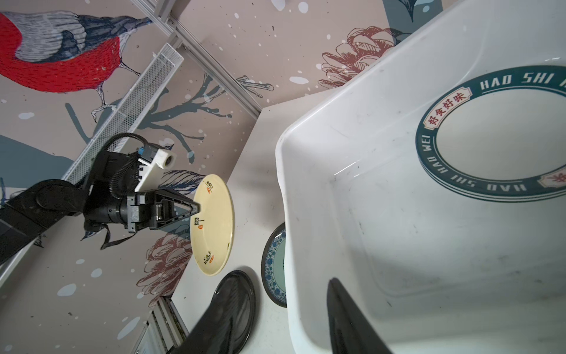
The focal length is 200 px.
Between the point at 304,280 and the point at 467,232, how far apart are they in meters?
0.217

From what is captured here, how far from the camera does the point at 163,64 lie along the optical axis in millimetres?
557

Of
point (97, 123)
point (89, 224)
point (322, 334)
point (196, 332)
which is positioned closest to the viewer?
point (196, 332)

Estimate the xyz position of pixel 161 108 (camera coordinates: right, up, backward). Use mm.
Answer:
(-386, 197, -640)

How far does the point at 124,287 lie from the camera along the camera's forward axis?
1.973ft

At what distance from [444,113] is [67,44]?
0.837 metres

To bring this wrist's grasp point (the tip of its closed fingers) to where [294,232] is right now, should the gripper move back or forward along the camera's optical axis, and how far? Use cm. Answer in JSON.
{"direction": "forward", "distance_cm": 16.4}

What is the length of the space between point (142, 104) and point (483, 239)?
29.95 inches

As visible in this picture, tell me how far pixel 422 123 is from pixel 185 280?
71.6 centimetres

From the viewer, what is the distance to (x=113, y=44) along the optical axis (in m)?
0.549

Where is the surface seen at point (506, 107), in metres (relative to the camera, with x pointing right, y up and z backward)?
(0.304, 0.085, -0.269)

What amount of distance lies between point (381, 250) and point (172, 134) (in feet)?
2.208

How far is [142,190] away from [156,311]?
49.4 cm

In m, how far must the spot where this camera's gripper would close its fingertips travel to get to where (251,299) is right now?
0.376

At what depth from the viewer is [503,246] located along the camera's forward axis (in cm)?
22.9

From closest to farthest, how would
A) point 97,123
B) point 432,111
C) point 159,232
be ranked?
point 432,111 < point 97,123 < point 159,232

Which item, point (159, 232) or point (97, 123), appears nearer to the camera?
point (97, 123)

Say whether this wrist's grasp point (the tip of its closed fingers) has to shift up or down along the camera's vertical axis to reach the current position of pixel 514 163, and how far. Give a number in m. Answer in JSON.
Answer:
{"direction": "up", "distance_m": 0.062}

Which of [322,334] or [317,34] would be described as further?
[317,34]

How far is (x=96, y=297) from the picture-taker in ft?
1.837

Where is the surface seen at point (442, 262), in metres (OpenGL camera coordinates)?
(0.207, -0.107, -0.256)

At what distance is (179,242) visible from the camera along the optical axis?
2.292ft

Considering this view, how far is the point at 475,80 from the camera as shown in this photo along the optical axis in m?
0.296

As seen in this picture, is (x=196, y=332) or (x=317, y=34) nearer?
(x=196, y=332)

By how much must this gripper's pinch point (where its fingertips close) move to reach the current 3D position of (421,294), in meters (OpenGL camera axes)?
(0.180, -0.095, -0.162)

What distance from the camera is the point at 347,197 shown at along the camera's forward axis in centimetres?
38.1

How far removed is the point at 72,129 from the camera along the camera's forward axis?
0.509 metres
